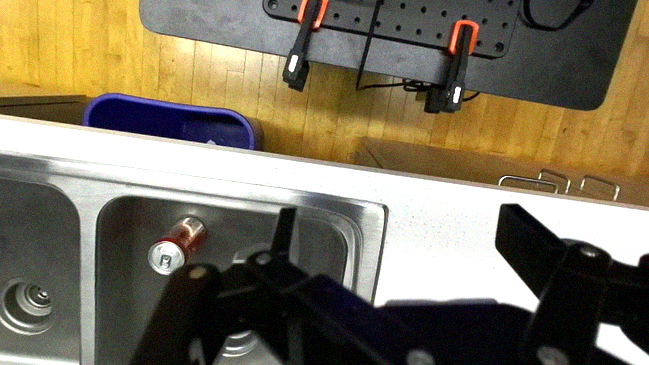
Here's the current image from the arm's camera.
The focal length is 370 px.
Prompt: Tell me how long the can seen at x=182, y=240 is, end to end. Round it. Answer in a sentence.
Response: I'd guess 11 centimeters.

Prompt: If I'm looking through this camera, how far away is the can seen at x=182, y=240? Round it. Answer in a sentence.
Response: The depth is 57 centimeters.

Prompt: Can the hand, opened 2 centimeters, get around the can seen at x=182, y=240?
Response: nope

